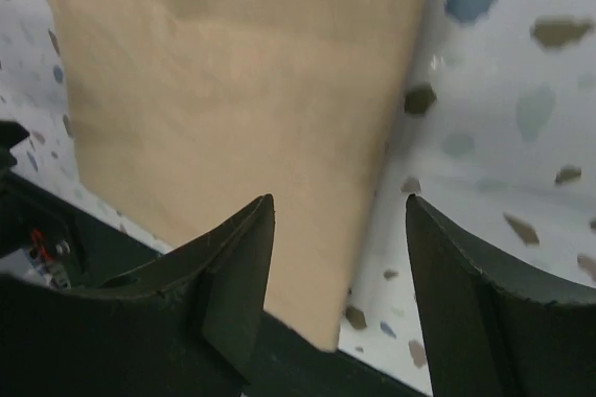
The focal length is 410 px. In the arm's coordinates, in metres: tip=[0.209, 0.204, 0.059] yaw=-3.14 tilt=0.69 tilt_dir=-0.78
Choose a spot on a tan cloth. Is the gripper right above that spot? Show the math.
Tan cloth: pixel (235, 74)
Spot straight below the gripper: (385, 164)
Error right in the picture ≈ -0.092 m
Error up in the picture ≈ 0.027 m
Picture right, in the arm's axes = (cos(yaw), sin(yaw)) = (cos(-3.14), sin(-3.14)) = (-1.000, -0.002)
Picture up, in the arm's axes = (-sin(yaw), cos(yaw)) = (0.002, -1.000)
Move = error right * picture right + error up * picture up = -0.092 * (-1.000, -0.002) + 0.027 * (0.002, -1.000) = (0.092, -0.027) m
Goal = tip + move = (0.209, 0.204) + (0.092, -0.027) = (0.301, 0.177) m
Length of the move = sqrt(0.092^2 + (-0.027)^2) = 0.096 m
Lined up (within 0.02 m)? 0.096 >= 0.02, so no
